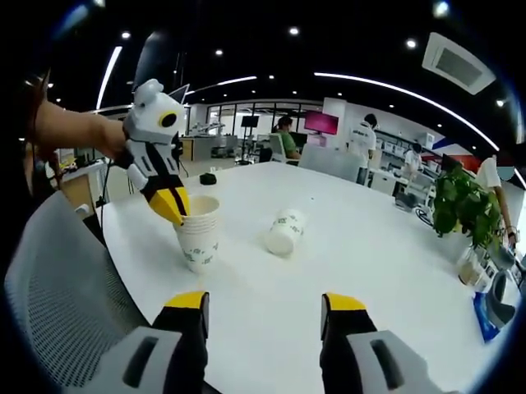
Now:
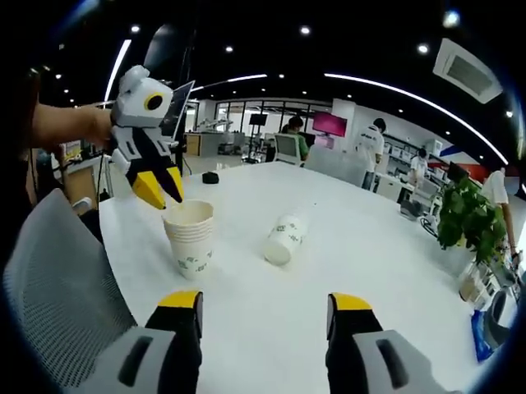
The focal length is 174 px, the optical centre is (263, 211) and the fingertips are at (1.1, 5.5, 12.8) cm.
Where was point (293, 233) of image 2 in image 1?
[294, 225]
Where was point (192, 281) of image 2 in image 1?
[199, 274]
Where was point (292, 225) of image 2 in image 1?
[292, 217]
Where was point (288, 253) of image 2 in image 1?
[290, 243]
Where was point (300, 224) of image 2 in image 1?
[300, 216]
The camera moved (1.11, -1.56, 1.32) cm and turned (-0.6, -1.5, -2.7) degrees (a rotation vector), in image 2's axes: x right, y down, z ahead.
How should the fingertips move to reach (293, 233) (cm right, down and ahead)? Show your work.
In image 1: (294, 225)
Lens distortion: small
Without the rotation = (294, 225) rotated by (0.6, 1.5, 2.7) degrees = (298, 225)
Parallax in y = 225 - 233 = -8 px, too small to triangulate
Depth: about 30.2 cm
Right of the camera: about 5.3 cm
Down from the camera: about 4.0 cm
From the fingertips = (right, down, depth) - fingertips = (5.3, 4.0, 30.2) - (1.1, 5.5, 12.8) = (4.2, -1.5, 17.4) cm
Between the fingers? no
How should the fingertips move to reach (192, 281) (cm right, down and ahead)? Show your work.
In image 1: (199, 274)
Lens distortion: too large to triangulate
Depth: about 24.4 cm
Right of the camera: about -11.2 cm
Down from the camera: about 11.1 cm
From the fingertips = (right, down, depth) - fingertips = (-11.2, 11.1, 24.4) - (1.1, 5.5, 12.8) = (-12.3, 5.6, 11.6) cm
Between the fingers? no
